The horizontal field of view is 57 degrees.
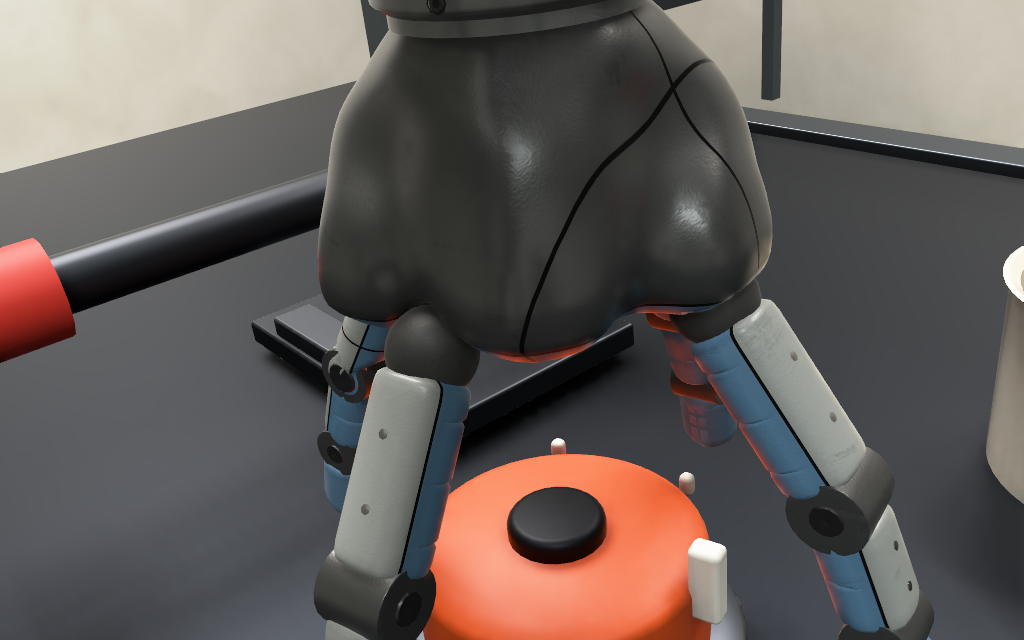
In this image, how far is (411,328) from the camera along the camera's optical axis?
0.598 feet

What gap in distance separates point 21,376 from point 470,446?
0.996ft

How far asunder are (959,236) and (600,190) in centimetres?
51.8

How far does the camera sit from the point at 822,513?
19.1 cm

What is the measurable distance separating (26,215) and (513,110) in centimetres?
83.5

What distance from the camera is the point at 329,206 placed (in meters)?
0.191

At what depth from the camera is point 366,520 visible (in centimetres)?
18.1

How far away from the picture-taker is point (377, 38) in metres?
1.196

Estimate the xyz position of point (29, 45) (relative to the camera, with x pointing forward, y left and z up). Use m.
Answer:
(3.223, 1.661, 0.945)

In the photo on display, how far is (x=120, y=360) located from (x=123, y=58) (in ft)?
10.637

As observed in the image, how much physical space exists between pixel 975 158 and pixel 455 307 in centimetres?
65.3

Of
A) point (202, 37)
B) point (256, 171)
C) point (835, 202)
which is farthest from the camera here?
point (202, 37)

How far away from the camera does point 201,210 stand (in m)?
0.423

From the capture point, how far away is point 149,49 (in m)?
3.477

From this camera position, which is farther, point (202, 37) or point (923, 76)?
point (202, 37)

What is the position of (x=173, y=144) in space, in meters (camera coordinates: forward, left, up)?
(1.049, 0.379, 0.197)

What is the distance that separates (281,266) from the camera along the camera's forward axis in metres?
0.685

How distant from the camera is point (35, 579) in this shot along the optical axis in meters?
0.396

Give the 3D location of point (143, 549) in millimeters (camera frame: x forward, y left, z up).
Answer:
(406, 160, -100)

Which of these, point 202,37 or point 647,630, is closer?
point 647,630

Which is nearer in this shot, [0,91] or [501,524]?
[501,524]

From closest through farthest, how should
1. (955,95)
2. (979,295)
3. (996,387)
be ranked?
(996,387)
(979,295)
(955,95)

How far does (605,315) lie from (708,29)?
3.974 m
